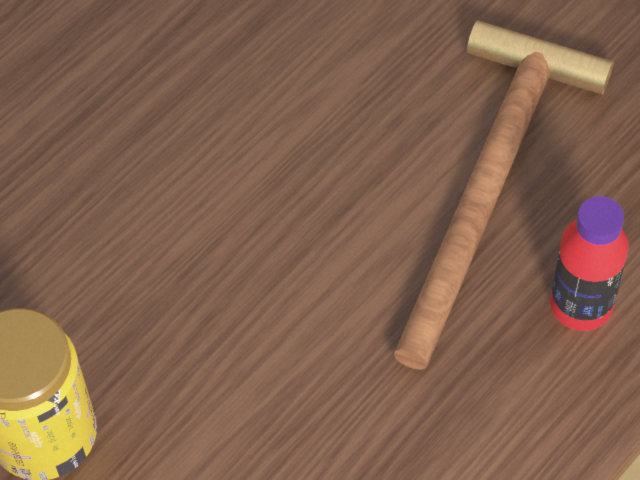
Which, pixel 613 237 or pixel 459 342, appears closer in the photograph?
pixel 613 237

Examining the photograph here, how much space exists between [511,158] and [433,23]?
15.3 centimetres

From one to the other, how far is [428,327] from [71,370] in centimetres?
25.6

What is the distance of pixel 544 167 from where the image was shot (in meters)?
1.30

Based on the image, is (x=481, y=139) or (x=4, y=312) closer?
(x=4, y=312)

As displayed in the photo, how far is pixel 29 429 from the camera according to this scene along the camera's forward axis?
3.624ft

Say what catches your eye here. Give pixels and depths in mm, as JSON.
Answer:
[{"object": "bottle", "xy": [590, 265], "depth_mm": 1158}]

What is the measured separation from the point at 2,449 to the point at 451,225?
358 millimetres

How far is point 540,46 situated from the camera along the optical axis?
4.362ft

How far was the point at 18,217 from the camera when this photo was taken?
50.77 inches

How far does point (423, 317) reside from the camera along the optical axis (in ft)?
3.97

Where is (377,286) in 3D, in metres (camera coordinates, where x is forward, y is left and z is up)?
(1.253, -0.042, -0.034)

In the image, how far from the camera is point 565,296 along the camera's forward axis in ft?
3.94

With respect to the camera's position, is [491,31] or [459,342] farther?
[491,31]

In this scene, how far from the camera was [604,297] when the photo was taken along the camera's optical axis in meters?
1.19

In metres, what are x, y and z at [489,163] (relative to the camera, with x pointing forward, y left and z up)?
(1.276, -0.125, 0.056)

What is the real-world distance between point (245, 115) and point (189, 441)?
0.28 m

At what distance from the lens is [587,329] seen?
4.033 feet
